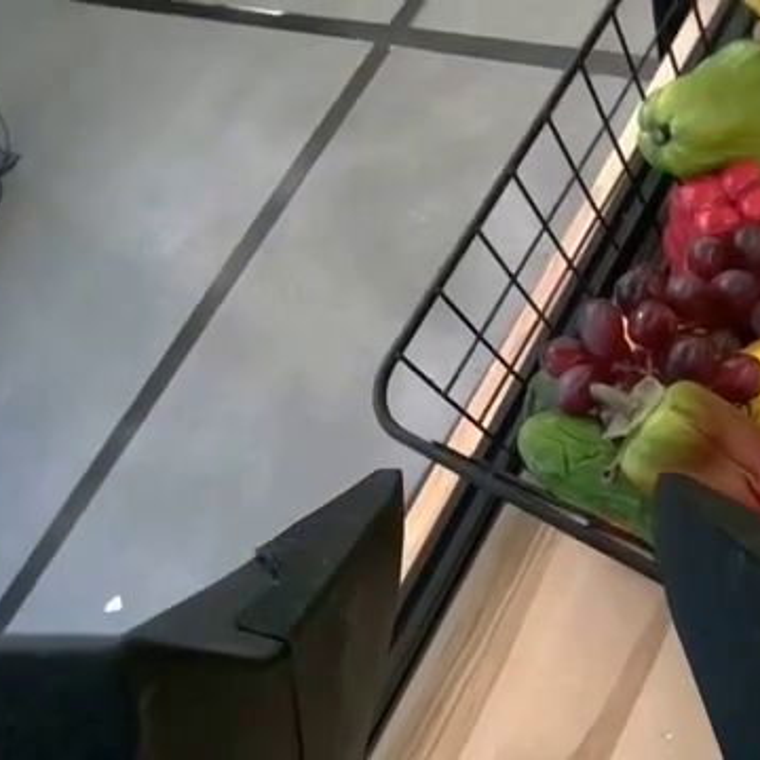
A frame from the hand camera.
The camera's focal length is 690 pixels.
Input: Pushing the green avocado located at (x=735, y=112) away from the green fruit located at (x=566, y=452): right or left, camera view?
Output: right
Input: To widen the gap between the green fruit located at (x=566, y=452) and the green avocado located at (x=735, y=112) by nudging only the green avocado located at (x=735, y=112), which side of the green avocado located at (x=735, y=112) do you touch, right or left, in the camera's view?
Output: left
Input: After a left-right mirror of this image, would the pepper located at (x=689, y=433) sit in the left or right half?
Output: left
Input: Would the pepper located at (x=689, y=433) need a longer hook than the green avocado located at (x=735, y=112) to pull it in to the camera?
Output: no
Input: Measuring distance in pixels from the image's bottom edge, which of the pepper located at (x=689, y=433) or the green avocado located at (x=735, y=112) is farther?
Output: the green avocado
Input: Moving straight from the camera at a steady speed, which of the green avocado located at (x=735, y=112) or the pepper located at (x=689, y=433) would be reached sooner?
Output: the pepper
